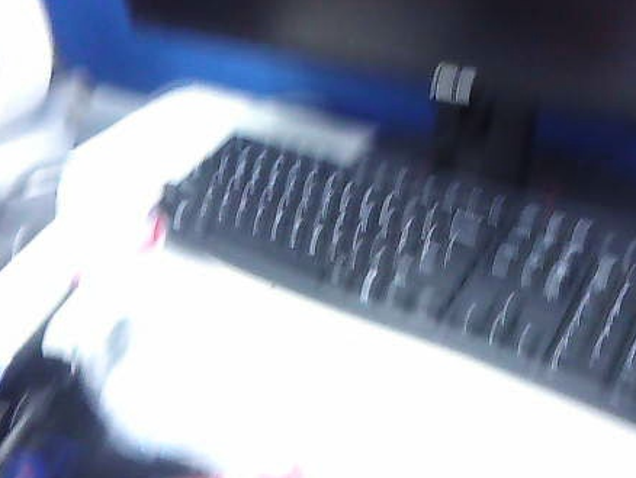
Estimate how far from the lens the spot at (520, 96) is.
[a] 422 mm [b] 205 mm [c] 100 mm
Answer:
[a]
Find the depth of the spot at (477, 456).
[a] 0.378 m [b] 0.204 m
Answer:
[a]
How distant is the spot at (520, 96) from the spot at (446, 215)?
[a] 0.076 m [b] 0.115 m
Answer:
[b]
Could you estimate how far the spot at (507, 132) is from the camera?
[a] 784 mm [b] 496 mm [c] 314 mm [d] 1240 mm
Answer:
[b]
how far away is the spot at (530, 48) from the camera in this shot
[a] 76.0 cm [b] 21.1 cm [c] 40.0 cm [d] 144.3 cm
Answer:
[c]
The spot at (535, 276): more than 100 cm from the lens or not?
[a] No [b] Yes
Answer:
[a]
